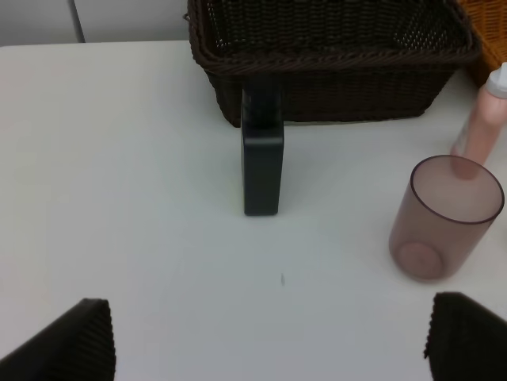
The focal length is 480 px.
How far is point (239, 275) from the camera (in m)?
0.424
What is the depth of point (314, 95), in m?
0.505
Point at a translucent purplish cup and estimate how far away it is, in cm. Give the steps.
Pixel: (449, 208)
Edge pixels: (400, 268), (476, 163)
Size in the image = √((476 - 400)² + (268 - 163)²) = 130 px
Real size ≈ 11.0 cm
Distance from the camera = focal length · real size / size in the image = 480 · 11.0 / 130 = 40.6 cm
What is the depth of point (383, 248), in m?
0.449
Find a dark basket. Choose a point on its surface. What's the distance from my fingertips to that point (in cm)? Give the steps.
Where the fingertips would meet: at (271, 310), depth ≈ 12.4 cm
Dark basket: at (349, 59), depth ≈ 46.6 cm
Ahead = object depth - fingertip depth = 46.6 - 12.4 = 34.2 cm
Right of the fingertips ≈ 8.5 cm
Down from the fingertips ≈ -15.9 cm
Total distance = √(ahead² + right² + down²) = √(34.2² + 8.5² + (-15.9)²) = 38.7 cm
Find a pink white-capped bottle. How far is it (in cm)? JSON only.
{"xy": [478, 138], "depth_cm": 46.3}
